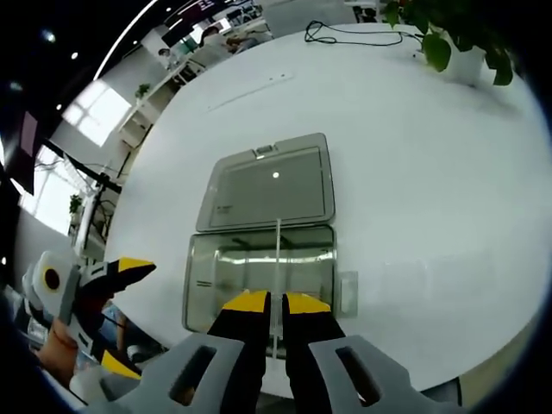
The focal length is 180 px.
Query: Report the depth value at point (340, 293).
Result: Its depth is about 121 mm.
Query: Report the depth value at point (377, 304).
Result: Its depth is about 139 mm.
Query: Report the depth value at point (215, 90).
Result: Its depth is about 512 mm.
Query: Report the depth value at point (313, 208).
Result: Its depth is about 175 mm.
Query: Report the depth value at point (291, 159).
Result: Its depth is about 219 mm.
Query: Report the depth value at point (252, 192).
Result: Its depth is about 219 mm.
